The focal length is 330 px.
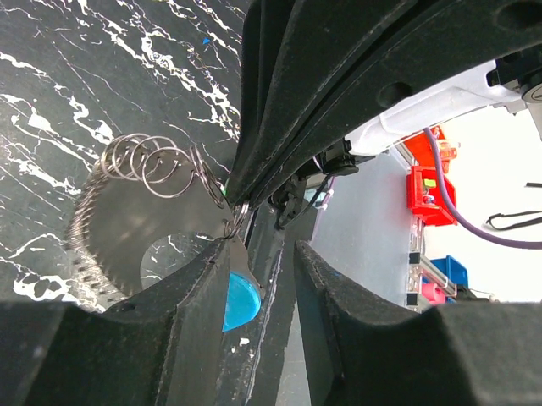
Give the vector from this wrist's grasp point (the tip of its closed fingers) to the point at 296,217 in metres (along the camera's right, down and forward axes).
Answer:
(0.055, 0.002, 0.407)

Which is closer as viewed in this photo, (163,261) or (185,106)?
(163,261)

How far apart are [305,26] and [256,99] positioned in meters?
0.058

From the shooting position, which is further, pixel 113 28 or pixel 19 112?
pixel 113 28

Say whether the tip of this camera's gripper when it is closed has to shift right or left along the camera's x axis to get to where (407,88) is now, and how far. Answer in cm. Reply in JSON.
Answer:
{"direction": "right", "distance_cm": 4.1}

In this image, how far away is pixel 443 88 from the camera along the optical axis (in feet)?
1.093

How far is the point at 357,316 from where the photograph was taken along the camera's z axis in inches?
2.53

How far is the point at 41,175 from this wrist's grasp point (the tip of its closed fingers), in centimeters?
27.6

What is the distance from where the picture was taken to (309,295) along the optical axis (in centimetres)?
9.9

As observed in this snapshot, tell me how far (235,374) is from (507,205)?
2.422 metres

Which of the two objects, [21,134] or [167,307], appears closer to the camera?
[167,307]

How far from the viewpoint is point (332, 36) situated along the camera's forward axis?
79 mm

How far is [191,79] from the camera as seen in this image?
464 millimetres

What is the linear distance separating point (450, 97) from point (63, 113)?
40.0 cm

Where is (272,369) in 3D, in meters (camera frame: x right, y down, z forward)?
(0.011, 0.234, 0.471)

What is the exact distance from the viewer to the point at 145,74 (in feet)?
1.359

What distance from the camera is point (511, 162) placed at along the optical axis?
7.556 feet

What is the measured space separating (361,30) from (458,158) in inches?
115.03

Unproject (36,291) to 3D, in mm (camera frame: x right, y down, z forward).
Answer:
(-207, 78, 298)

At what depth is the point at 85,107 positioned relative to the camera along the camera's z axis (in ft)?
1.170

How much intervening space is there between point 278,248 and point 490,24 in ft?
1.544

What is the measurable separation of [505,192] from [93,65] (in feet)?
8.575

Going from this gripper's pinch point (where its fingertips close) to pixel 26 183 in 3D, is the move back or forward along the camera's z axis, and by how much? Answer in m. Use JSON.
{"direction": "forward", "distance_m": 0.158}

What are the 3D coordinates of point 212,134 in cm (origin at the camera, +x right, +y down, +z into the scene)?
(-7.5, -10.2, 47.2)

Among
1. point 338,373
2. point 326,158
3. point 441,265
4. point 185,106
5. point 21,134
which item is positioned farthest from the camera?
point 441,265

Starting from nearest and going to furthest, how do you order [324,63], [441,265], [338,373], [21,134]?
[338,373] < [324,63] < [21,134] < [441,265]

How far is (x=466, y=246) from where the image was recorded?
2192mm
